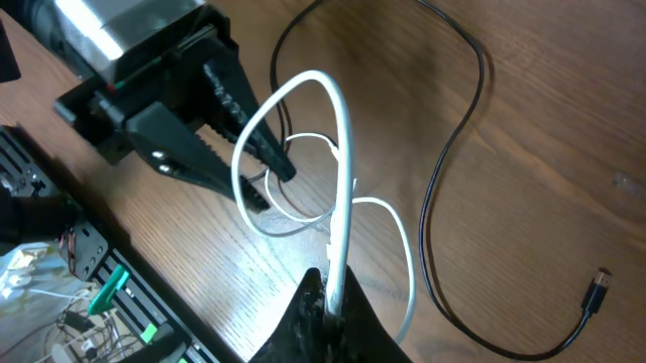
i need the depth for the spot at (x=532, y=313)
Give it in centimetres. 32.9 centimetres
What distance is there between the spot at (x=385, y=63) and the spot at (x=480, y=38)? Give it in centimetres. 10.7 centimetres
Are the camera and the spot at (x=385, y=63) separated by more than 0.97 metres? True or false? false
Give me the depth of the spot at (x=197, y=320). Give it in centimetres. 42.9 centimetres
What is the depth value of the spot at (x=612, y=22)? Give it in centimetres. 33.0 centimetres
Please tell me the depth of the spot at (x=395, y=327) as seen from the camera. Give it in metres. 0.363 metres
